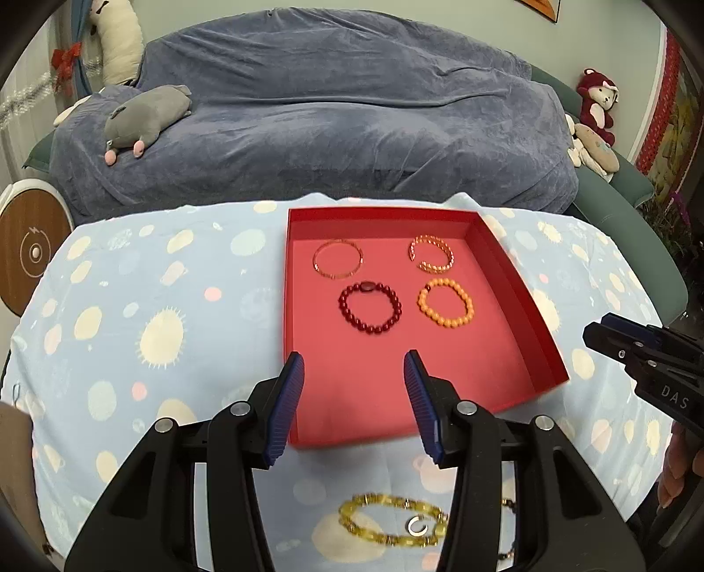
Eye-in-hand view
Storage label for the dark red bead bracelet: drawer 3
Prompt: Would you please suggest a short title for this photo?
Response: Sorting jewellery at a table

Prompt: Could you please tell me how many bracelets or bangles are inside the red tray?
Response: Four

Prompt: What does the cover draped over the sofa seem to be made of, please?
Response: Soft, plush fabric

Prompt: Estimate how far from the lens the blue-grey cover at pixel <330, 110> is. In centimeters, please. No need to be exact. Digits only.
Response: 82

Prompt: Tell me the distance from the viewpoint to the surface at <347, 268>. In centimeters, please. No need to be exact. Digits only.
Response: 30

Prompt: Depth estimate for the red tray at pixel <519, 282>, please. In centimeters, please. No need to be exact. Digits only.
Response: 25

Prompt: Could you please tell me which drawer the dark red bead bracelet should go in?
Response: Drawer 3

